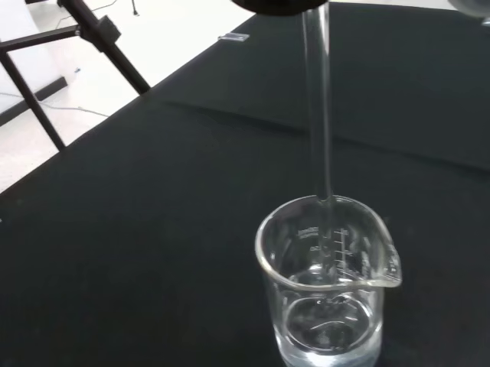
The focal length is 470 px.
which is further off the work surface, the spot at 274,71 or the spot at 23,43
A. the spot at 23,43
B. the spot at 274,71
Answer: A
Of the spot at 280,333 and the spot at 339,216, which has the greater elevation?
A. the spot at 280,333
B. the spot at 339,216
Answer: B
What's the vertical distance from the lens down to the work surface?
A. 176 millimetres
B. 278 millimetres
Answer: B
